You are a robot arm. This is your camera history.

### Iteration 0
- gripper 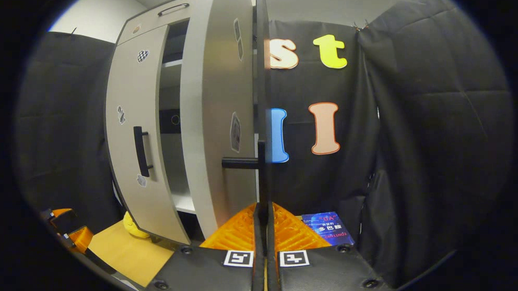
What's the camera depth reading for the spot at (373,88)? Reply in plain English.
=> Judging by eye, the spot at (373,88) is 733 millimetres from the camera.
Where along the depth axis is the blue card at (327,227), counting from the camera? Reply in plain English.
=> The blue card at (327,227) appears at a camera distance of 584 millimetres.
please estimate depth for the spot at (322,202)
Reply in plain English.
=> Along the camera's viewing axis, the spot at (322,202) is 955 millimetres out.

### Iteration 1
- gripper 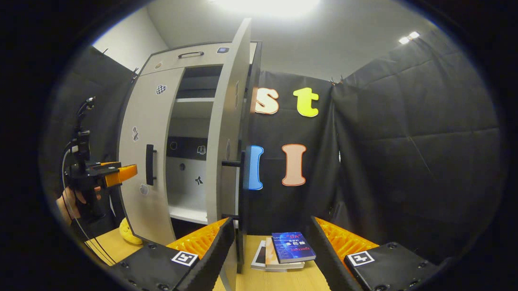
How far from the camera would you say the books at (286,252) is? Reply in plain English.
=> Relative to the camera, the books at (286,252) sit at a depth of 516 millimetres.
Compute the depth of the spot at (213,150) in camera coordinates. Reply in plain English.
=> The camera is separated from the spot at (213,150) by 187 millimetres.
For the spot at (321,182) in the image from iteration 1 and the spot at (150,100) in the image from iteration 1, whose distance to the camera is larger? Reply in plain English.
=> Between the spot at (321,182) in the image from iteration 1 and the spot at (150,100) in the image from iteration 1, the greater distance from the camera belongs to the spot at (321,182) in the image from iteration 1.
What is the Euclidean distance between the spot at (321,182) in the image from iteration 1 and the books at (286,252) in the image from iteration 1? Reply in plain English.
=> The distance from the spot at (321,182) in the image from iteration 1 to the books at (286,252) in the image from iteration 1 is 614 millimetres.
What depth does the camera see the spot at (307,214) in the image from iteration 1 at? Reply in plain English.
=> From where the picture was taken, the spot at (307,214) in the image from iteration 1 is about 964 millimetres away.
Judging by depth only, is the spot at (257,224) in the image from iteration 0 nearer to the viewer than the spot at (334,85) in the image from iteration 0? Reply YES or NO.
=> YES
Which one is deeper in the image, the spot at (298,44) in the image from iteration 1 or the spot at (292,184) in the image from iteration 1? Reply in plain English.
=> In terms of distance to the camera, between the spot at (292,184) in the image from iteration 1 and the spot at (298,44) in the image from iteration 1 the larger belongs to the spot at (298,44) in the image from iteration 1.
